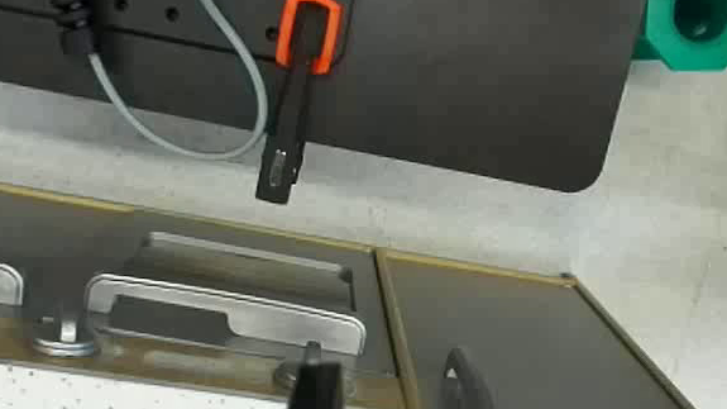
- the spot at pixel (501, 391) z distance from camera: 777 millimetres
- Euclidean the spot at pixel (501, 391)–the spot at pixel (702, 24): 501 millimetres
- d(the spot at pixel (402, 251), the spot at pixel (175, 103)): 730 millimetres
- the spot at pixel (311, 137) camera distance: 504 millimetres
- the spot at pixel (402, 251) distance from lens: 1206 millimetres
